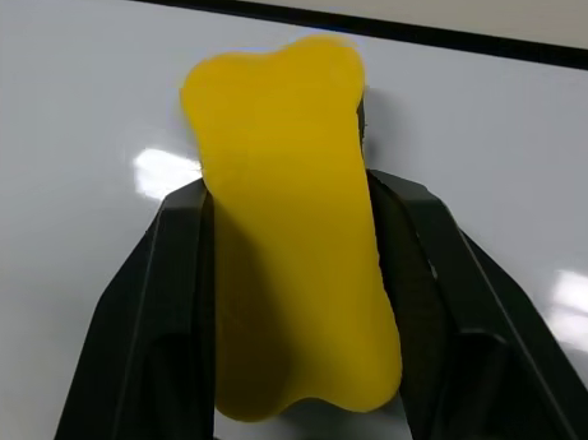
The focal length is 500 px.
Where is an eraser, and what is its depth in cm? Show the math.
Pixel: (288, 226)
Opposite edges: (270, 52), (311, 398)
Size in pixels = √((311 − 270)² + (398 − 52)²) = 348 px
Real size ≈ 6.3 cm
Depth = focal length × real size ÷ size in pixels = 500 × 6.3 ÷ 348 = 9.1 cm
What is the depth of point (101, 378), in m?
0.058
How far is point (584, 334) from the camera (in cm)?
9.2
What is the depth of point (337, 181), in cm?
8.8
